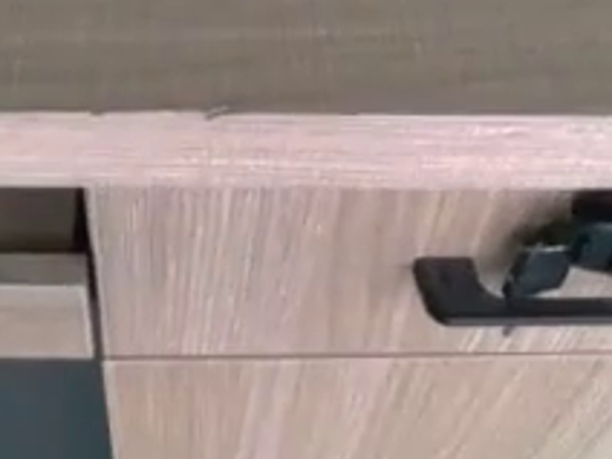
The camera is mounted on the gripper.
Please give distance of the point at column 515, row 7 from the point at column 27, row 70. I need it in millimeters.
Roughly 151mm.
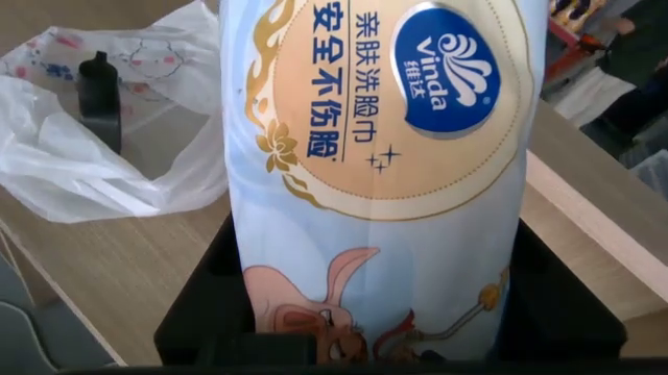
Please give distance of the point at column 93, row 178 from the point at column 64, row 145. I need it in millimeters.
Roughly 41mm.
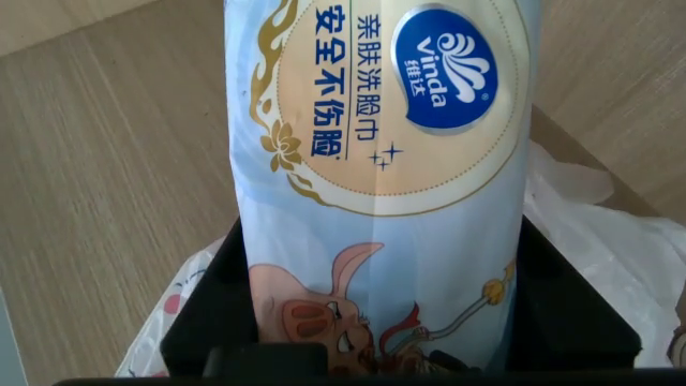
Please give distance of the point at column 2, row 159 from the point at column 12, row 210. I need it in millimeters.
Roughly 56mm.
